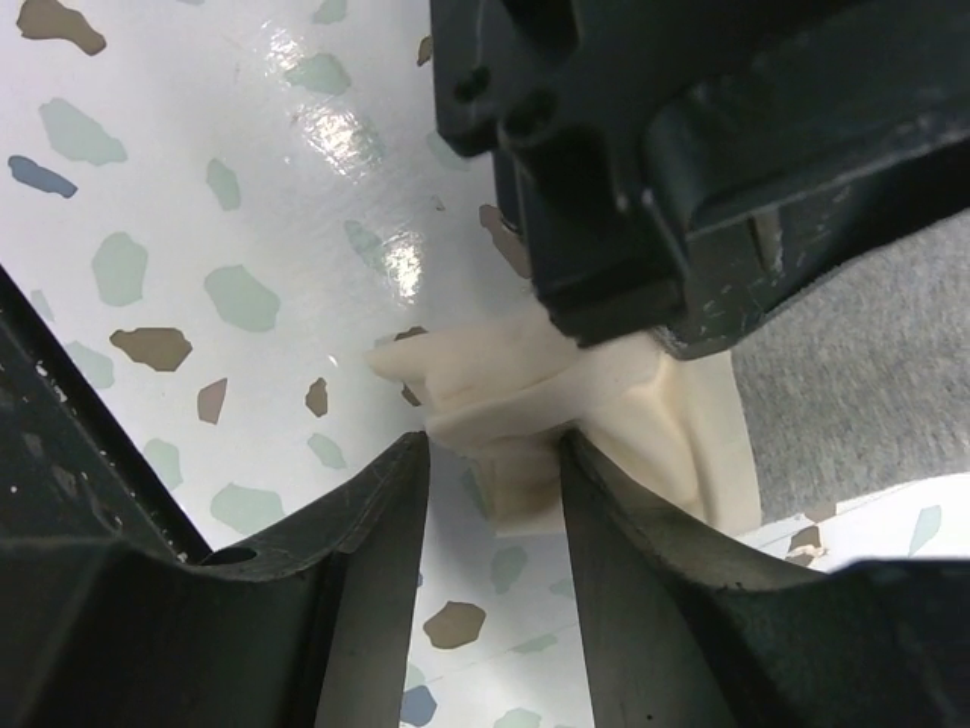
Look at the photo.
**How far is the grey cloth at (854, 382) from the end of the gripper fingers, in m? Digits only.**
0.086

